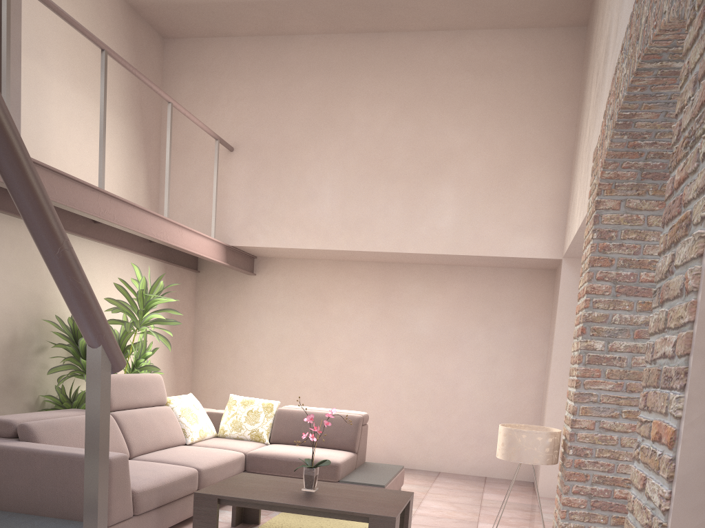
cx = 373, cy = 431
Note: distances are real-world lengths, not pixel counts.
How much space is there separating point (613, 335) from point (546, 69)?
3430 mm

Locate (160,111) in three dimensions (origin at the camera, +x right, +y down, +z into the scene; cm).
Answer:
(-218, -328, 640)

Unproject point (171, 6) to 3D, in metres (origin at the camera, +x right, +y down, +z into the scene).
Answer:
(-1.86, -3.89, 5.72)

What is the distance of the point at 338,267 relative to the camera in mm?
6903

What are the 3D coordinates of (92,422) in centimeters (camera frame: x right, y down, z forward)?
(-51, -1, 114)

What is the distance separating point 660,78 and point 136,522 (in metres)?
3.38

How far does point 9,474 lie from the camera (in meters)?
3.36

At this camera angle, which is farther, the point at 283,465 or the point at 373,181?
the point at 373,181

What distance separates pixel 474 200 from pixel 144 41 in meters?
3.55

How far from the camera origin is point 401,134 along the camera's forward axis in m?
5.96

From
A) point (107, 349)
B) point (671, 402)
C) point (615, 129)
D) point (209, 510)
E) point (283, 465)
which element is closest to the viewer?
point (107, 349)

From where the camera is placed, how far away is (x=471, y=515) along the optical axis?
501 cm

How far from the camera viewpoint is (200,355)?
7.34m

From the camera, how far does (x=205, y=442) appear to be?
17.1 feet

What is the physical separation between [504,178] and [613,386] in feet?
10.0

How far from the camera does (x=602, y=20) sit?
4279mm

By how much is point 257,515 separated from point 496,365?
3421 millimetres

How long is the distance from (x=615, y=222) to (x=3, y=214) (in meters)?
4.13

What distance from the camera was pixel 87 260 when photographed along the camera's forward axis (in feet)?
17.7

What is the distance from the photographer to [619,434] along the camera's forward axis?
3.63 m

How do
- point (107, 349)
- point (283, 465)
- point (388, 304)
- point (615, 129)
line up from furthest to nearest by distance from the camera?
point (388, 304)
point (283, 465)
point (615, 129)
point (107, 349)

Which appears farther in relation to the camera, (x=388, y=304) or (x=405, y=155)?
(x=388, y=304)

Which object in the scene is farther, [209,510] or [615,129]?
[209,510]
